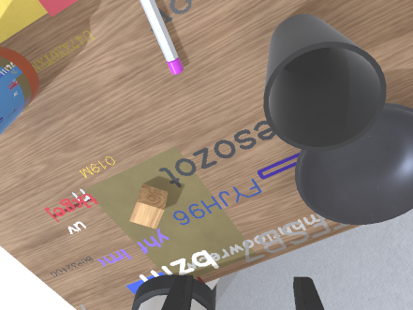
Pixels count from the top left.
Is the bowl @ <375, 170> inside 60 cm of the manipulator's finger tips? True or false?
True
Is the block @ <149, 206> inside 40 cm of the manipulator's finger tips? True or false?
True
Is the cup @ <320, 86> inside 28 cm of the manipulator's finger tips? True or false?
True
